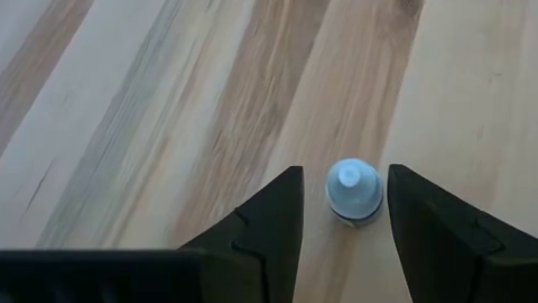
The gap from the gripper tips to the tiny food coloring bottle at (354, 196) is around 12 mm.
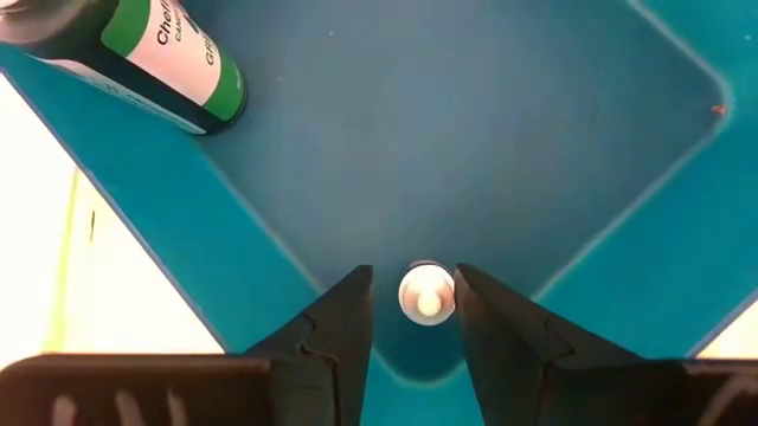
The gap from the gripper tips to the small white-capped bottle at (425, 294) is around 4 mm.
